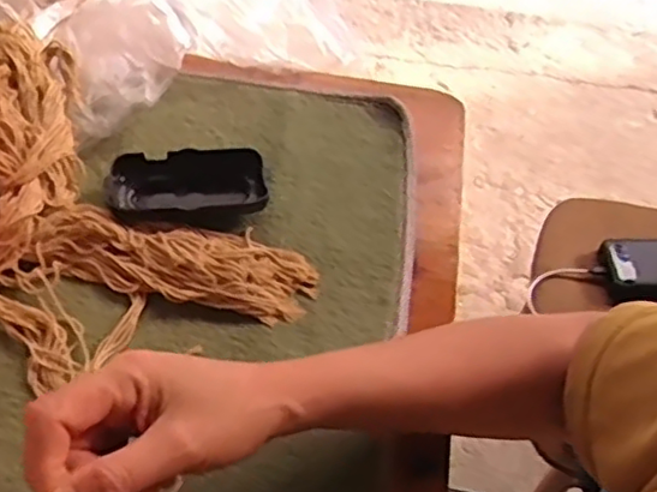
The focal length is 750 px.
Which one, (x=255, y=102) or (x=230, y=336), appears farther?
(x=255, y=102)

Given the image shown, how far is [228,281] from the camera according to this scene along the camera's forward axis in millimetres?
498

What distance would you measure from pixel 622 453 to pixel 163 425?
21.6 centimetres

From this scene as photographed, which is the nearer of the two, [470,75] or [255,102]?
[255,102]

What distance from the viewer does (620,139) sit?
1580 mm

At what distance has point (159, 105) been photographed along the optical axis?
59.2 cm

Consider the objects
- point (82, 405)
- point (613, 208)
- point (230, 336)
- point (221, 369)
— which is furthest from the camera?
point (613, 208)

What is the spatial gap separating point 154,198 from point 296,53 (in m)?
0.19

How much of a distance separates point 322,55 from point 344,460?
36.7cm

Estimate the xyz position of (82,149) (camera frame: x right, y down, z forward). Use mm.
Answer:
(-184, -72, 563)

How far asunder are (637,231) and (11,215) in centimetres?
72.5

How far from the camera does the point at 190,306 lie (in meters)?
0.50

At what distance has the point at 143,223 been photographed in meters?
0.52

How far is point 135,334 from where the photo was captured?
19.14 inches

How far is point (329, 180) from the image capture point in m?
0.57

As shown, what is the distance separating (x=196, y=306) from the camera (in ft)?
1.63

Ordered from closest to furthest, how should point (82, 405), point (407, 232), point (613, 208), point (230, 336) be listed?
point (82, 405)
point (230, 336)
point (407, 232)
point (613, 208)

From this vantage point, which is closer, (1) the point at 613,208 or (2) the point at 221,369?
(2) the point at 221,369

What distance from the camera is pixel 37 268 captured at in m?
0.50

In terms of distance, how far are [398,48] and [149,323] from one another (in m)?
1.33

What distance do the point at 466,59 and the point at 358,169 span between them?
122.8 cm

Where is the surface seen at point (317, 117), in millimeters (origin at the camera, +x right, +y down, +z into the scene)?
(-9, -103, 601)

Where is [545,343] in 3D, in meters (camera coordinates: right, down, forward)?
(0.125, 0.056, 0.432)
